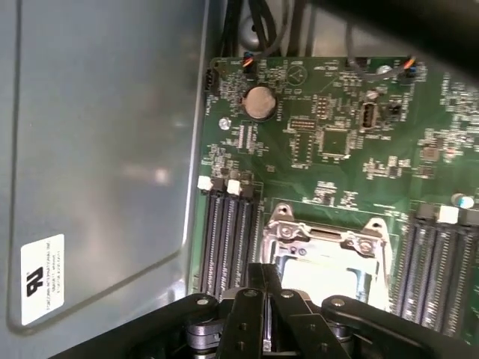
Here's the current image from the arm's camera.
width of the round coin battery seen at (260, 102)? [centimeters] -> about 2.1 cm
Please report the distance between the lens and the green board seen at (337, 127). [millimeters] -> about 175 mm
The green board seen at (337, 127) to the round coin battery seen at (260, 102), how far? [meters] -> about 0.049 m
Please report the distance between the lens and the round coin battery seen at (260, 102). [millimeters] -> about 184 mm
